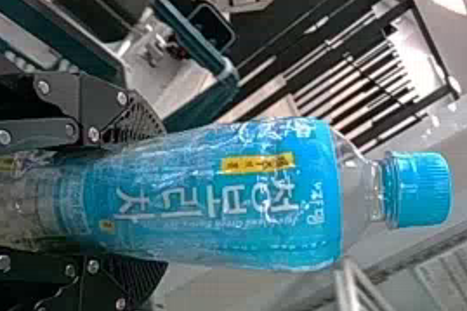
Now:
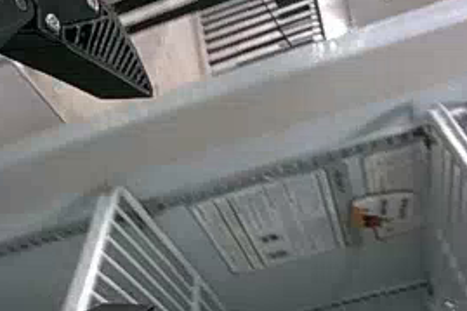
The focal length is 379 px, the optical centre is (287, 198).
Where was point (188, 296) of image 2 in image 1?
out of view
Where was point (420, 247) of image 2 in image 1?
out of view
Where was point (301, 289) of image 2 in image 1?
out of view
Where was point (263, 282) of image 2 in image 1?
out of view
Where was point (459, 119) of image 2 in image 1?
out of view
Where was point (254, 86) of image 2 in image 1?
out of view
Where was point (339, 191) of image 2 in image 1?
out of view
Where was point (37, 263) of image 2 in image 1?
out of view
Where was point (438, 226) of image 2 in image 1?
out of view
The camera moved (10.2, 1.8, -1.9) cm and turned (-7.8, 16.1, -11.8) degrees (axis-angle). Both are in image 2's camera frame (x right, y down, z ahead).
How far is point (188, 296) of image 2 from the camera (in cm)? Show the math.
Match in image 1: out of view, so can't triangulate
Depth by eye ≈ 41.8 cm
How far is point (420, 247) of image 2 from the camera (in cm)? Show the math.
Match in image 1: out of view, so can't triangulate
Depth by eye ≈ 47.5 cm
